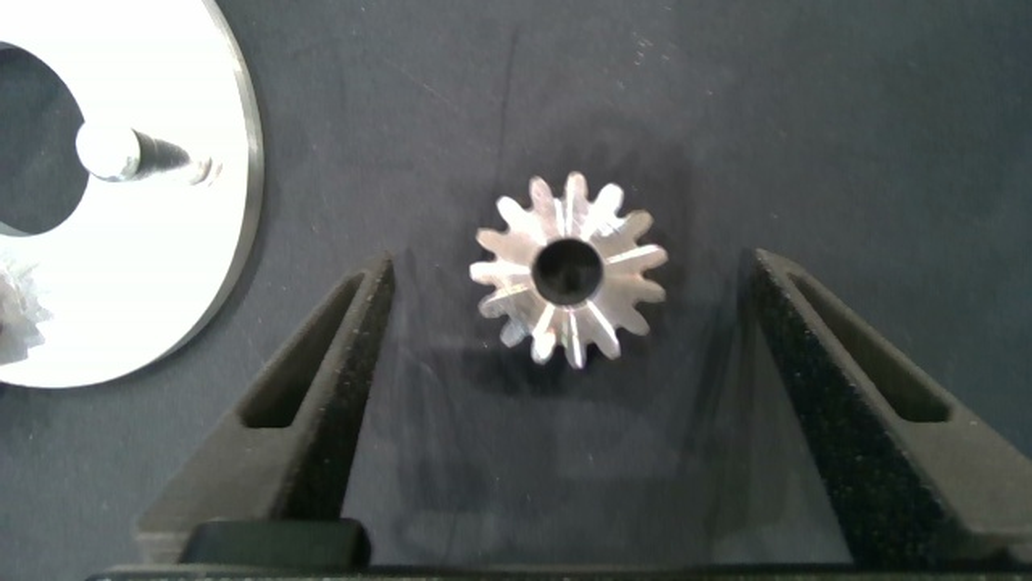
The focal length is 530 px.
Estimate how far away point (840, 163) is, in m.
0.125
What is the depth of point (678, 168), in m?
0.129
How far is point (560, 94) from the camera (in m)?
0.129
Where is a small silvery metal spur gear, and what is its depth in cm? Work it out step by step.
Pixel: (597, 288)
Edges: (559, 344), (581, 174)
Size in pixels = √((581 - 559)² + (344 - 174)²) = 171 px
Real size ≈ 3.9 cm
Distance from the camera = focal length · real size / size in pixels = 530 · 3.9 / 171 = 12.1 cm
